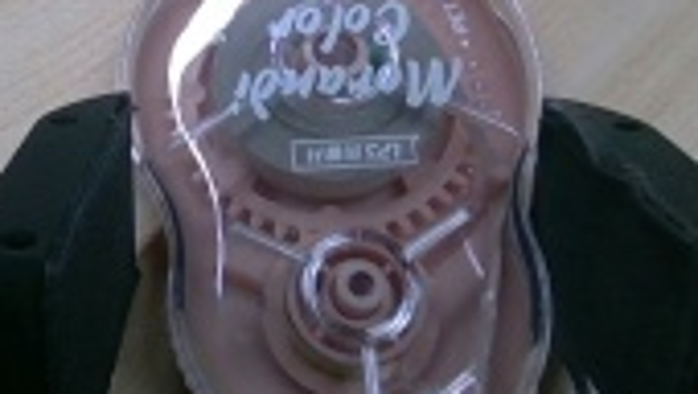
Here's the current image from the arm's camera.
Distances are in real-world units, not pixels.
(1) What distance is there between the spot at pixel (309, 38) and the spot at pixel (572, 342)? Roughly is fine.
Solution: 4 cm
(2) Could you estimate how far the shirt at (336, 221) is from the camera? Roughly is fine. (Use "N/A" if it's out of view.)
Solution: N/A
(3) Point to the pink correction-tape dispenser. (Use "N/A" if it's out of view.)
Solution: (334, 248)
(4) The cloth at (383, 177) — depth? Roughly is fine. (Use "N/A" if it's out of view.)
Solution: N/A
